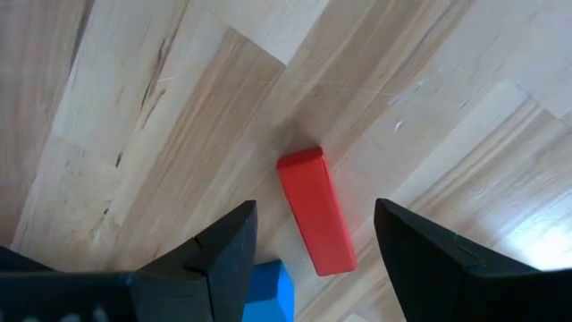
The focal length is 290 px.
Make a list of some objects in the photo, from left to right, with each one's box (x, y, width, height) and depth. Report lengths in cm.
- blue block: [242, 260, 52, 62], 16.7 cm
- red rectangular block: [277, 148, 81, 128], 14.7 cm

